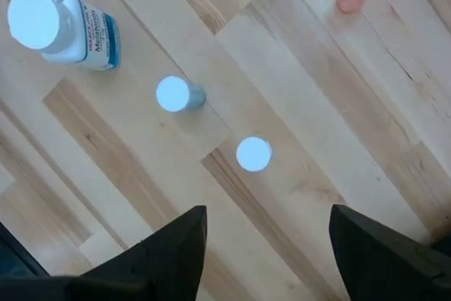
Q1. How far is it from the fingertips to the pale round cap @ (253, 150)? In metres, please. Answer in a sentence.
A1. Right now, the pale round cap @ (253, 150) is 0.122 m from the gripper tips.

